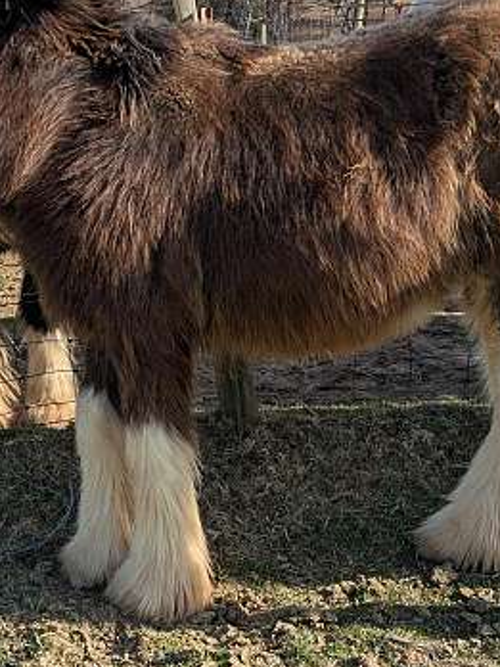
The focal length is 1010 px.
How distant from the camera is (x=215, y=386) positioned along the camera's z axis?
5.34 m

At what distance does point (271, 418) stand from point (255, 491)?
69cm

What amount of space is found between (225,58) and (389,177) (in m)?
0.77

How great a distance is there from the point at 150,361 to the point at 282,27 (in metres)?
20.9

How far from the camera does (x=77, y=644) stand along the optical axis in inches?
136

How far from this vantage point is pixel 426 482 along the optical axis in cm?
451

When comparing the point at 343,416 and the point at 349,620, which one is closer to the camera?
the point at 349,620

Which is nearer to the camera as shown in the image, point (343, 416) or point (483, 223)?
point (483, 223)

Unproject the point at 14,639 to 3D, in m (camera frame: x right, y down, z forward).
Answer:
(-0.83, 1.08, 3.49)

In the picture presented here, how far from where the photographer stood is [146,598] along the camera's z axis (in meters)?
3.59

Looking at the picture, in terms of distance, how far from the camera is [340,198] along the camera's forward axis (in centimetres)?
329

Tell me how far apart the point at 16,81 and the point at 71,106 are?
0.21 meters

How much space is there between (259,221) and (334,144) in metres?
0.34

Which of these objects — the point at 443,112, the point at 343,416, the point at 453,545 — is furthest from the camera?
the point at 343,416

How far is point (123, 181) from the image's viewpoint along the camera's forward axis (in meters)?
3.33

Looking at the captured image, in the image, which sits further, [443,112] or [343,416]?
[343,416]

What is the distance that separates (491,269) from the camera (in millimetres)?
3450

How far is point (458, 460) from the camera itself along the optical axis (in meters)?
4.67

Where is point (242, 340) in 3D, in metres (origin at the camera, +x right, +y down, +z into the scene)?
(-0.03, 0.03, 3.56)

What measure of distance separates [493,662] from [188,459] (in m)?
1.23

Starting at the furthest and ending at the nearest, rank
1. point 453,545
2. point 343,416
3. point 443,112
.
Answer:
point 343,416 > point 453,545 > point 443,112

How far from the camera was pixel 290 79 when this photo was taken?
3.43 m

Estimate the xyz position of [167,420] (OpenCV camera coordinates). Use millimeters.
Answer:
(-284, 301, 3457)
